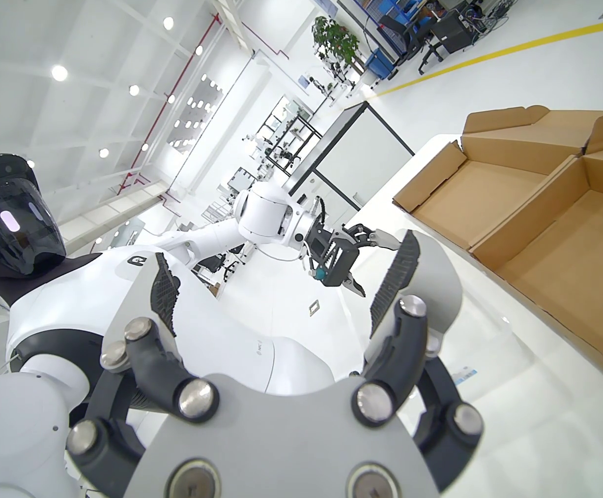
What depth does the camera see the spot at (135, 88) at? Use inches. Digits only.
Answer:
163.2
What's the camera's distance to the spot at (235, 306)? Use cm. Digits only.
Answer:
395.3
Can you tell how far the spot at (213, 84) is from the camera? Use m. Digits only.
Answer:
5.324
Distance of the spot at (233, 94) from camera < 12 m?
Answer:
yes
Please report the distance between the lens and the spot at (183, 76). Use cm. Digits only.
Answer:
509.6
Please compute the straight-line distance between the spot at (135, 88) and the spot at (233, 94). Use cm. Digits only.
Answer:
205.2
